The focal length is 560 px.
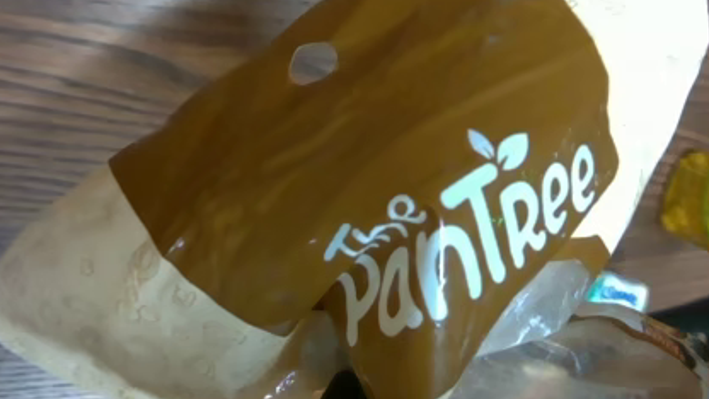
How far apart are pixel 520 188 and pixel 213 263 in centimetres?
4.8

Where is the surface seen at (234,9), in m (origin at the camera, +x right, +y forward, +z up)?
(-0.045, 0.210, 0.071)

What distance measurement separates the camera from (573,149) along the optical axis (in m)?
0.082

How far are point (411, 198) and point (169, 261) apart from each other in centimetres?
4.1

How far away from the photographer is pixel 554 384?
110 mm

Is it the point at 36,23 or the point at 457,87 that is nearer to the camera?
the point at 457,87

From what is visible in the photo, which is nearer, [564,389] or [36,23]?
[564,389]

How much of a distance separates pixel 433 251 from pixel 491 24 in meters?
0.033

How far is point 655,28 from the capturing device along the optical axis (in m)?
0.086

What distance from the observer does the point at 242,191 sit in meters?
0.085

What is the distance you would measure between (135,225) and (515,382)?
7.6 centimetres

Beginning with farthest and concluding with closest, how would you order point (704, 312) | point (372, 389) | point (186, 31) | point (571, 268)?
1. point (186, 31)
2. point (704, 312)
3. point (571, 268)
4. point (372, 389)

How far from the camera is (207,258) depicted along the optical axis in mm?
87

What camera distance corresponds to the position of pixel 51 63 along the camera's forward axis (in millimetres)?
191

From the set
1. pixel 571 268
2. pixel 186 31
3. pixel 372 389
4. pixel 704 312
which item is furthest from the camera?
pixel 186 31

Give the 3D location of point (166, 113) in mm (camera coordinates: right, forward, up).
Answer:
(-70, 209, 32)

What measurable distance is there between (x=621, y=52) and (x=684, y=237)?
12.51 inches

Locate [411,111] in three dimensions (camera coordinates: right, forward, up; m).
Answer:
(0.008, 0.078, 0.012)

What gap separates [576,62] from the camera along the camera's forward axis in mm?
79

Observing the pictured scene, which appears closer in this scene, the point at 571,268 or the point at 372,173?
the point at 372,173

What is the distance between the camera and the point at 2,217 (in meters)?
0.196

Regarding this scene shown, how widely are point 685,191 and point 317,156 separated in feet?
1.080

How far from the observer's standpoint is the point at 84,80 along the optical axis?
19.6cm
